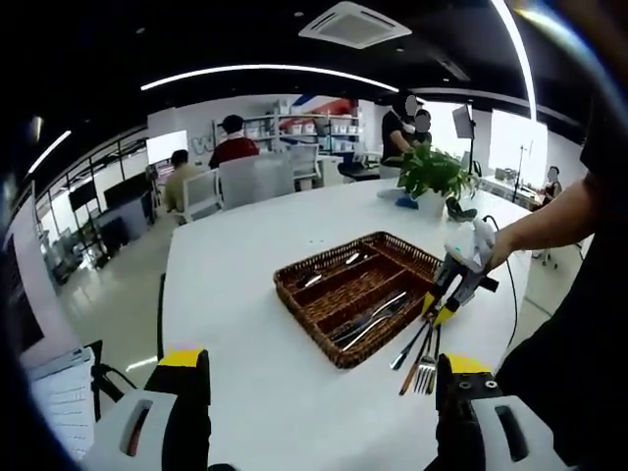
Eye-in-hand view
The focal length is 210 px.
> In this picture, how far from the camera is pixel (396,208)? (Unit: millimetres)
911 millimetres.
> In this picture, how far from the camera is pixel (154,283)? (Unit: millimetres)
1642 millimetres.
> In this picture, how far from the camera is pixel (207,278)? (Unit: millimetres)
504 millimetres.
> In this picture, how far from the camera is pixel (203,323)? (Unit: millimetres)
367 millimetres.
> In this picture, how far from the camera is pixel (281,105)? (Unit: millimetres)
3694 millimetres.
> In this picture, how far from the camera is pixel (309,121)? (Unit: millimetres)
4173 millimetres.
